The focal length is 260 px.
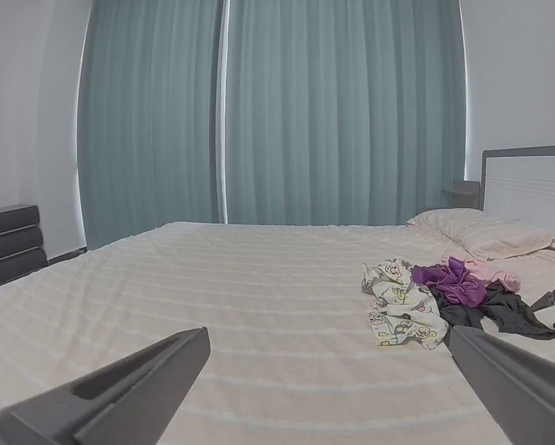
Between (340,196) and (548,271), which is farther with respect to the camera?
(340,196)

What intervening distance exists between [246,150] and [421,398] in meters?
1.801

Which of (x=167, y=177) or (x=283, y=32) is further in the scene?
(x=167, y=177)

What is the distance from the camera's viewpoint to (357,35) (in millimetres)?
1539

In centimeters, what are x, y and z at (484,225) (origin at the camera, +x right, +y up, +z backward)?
(87.3, -2.8, -90.9)

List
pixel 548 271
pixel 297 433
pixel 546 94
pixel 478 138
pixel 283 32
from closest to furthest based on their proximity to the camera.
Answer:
pixel 297 433, pixel 548 271, pixel 546 94, pixel 478 138, pixel 283 32

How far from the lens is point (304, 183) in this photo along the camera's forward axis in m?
1.843

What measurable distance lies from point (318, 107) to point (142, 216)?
169.8 centimetres

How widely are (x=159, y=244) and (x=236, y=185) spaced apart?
84.1cm

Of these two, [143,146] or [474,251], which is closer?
[474,251]

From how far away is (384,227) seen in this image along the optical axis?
1400 millimetres

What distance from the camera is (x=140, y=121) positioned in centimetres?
203.4

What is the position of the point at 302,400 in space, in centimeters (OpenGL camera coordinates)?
(2.9, -27.9, -37.0)

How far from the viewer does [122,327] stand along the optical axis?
57.4 centimetres

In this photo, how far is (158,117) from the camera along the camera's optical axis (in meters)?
1.988

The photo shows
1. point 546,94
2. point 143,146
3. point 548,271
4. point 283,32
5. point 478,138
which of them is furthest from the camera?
point 143,146

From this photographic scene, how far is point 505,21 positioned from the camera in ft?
2.722

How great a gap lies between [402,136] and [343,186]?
0.551m

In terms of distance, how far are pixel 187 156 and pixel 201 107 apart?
382mm

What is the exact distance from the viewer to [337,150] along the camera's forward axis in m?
1.743

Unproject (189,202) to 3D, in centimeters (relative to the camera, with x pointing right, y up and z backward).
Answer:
(-69.9, 14.7, -207.2)

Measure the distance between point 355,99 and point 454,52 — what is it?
847mm

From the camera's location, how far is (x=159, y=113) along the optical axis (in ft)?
6.498
